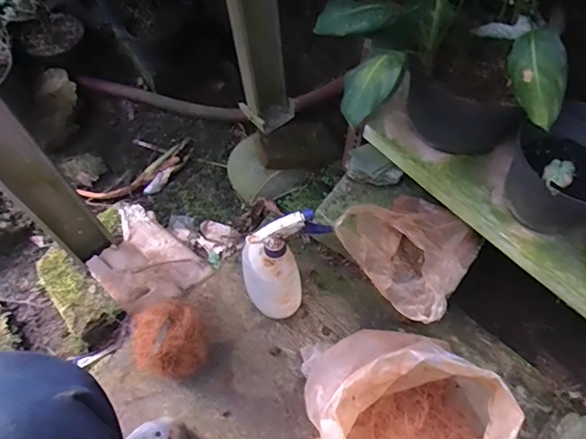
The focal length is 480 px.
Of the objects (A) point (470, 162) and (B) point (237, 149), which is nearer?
(A) point (470, 162)

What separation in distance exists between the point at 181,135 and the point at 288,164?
353 mm

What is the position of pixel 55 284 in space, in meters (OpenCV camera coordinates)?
(-0.424, 0.117, 0.851)

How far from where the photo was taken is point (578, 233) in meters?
0.719

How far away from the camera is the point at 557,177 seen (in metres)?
0.588

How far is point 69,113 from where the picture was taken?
1072 mm

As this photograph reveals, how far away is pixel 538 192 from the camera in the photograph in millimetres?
710

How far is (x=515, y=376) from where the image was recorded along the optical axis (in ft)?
2.476

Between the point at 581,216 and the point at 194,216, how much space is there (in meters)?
0.703

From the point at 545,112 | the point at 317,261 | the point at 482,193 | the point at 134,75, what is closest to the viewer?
the point at 545,112

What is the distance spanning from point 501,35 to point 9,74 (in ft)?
3.084

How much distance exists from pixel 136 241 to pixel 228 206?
0.727ft

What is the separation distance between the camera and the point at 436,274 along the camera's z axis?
73.5 centimetres

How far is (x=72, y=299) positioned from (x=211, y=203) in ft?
1.083

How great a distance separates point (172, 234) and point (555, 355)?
2.413ft

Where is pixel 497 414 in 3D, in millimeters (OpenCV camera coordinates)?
(209, 199, 488)

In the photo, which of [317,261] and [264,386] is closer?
[264,386]

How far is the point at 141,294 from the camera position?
83.3 cm

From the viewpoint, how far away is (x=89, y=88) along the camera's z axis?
43.26 inches

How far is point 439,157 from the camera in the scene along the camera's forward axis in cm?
78.4

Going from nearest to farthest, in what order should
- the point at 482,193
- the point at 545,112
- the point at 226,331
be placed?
the point at 545,112 → the point at 482,193 → the point at 226,331

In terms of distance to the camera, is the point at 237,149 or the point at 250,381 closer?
the point at 250,381

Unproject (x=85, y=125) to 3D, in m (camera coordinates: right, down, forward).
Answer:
(-0.481, -0.217, 1.106)
